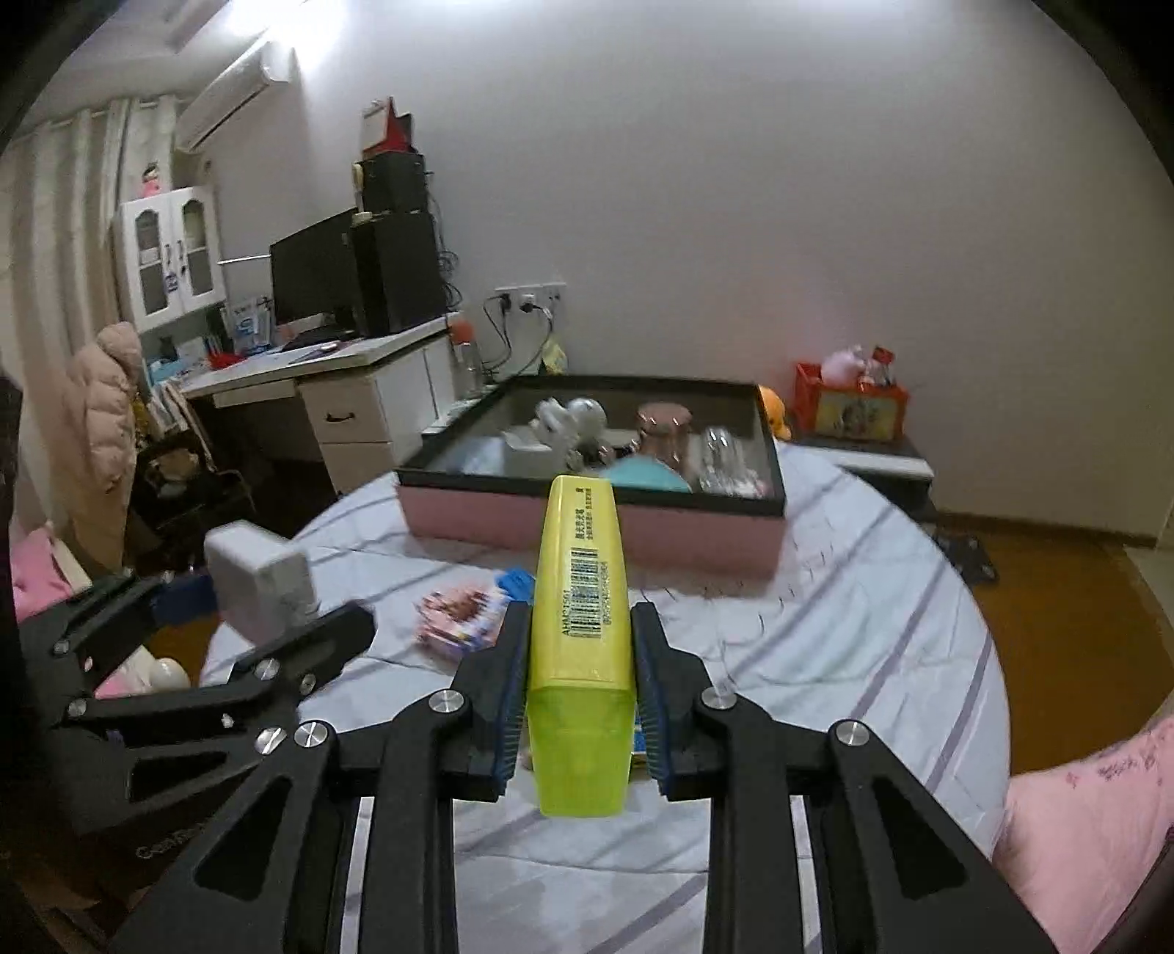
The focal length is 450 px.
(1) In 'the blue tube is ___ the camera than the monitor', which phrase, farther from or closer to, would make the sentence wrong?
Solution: farther from
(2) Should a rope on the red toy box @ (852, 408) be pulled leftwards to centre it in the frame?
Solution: yes
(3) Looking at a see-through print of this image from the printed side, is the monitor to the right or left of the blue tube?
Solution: left
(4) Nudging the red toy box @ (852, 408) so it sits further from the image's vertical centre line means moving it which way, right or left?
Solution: right
